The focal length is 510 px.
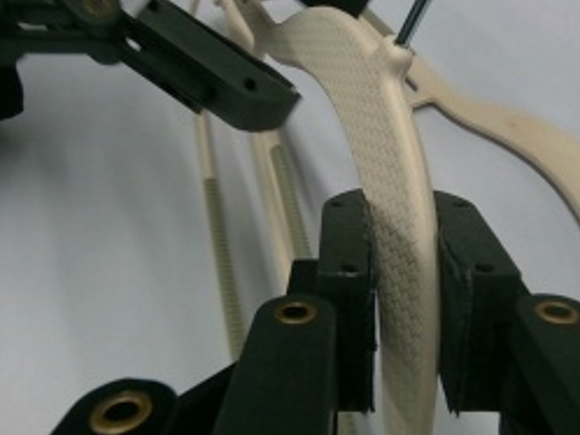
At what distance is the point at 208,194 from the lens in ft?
0.773

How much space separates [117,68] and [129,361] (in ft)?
0.601

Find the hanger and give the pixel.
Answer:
[394,145]

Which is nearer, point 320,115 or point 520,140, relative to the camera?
point 520,140

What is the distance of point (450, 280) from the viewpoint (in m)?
0.077

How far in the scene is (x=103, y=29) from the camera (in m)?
0.111

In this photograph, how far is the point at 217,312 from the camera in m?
0.202

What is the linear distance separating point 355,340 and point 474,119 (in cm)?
15.7

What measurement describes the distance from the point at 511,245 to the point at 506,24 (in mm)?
118

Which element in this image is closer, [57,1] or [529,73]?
[57,1]

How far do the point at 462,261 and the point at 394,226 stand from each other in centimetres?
1.6

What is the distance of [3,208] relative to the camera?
0.914 feet

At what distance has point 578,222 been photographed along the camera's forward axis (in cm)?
16.9

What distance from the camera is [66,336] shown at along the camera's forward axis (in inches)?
8.72

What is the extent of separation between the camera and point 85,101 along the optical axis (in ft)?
0.999

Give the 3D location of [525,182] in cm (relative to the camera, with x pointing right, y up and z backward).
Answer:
(9.0, 1.3, -18.4)

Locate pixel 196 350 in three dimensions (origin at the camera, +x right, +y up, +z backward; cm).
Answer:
(-3.4, -5.0, -19.7)

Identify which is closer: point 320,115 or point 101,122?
point 320,115
